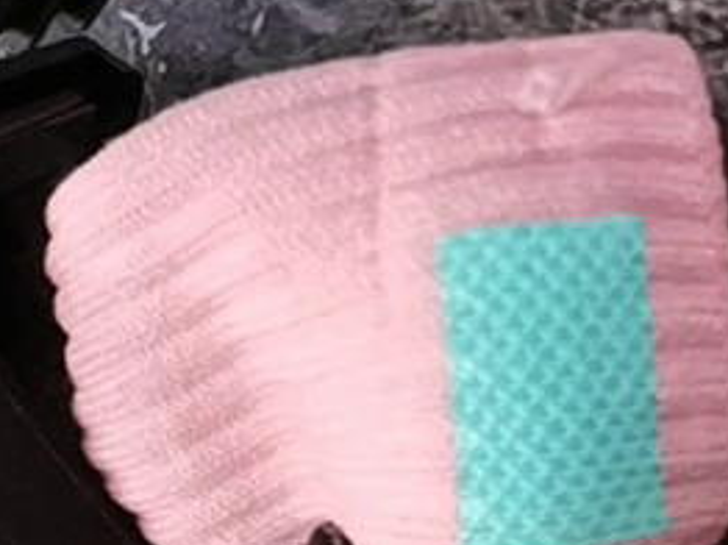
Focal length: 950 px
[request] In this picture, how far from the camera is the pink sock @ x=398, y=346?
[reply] About 6.6 centimetres.
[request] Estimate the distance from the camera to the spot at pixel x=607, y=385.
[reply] About 6.2 centimetres from the camera.
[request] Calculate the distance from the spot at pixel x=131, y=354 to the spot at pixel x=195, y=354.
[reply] They're about 0.8 centimetres apart.
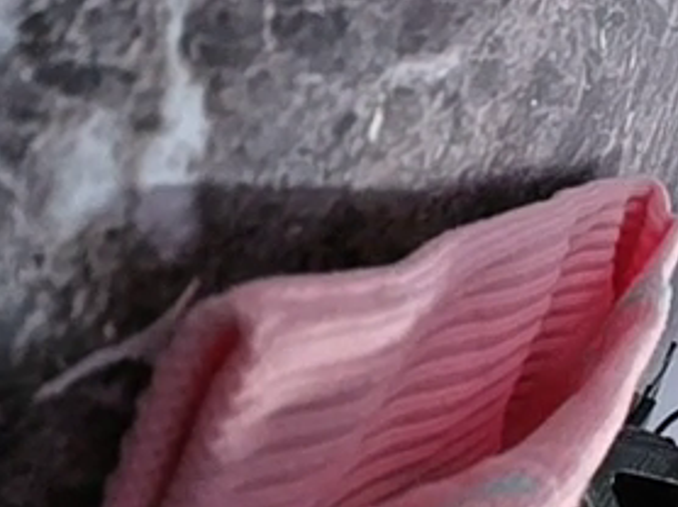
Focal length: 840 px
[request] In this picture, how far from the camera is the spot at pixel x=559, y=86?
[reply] About 14.0 centimetres.
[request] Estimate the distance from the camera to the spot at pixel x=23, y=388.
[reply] About 6.0 centimetres from the camera.
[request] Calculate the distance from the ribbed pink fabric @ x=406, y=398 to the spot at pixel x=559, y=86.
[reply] They're about 6.6 centimetres apart.
